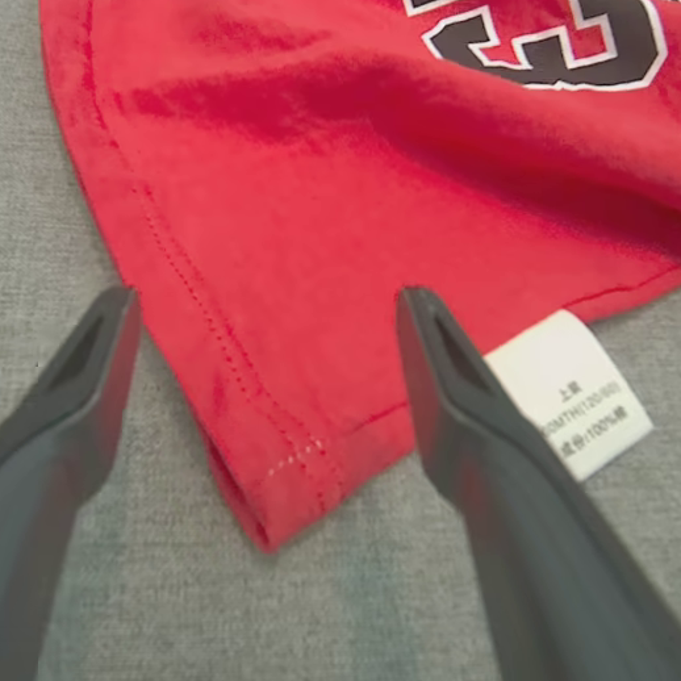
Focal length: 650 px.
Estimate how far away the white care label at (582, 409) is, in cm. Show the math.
True size ~ 3.0 cm
Edge pixels: (526, 330), (616, 457)
Apparent size = sqrt((616 - 526)**2 + (457 - 330)**2) = 156 px
Distance = focal length * true size / apparent size = 650 * 3.0 / 156 = 12.5 cm
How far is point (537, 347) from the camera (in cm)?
13.6
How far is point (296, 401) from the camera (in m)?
0.126
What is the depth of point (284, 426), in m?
0.121
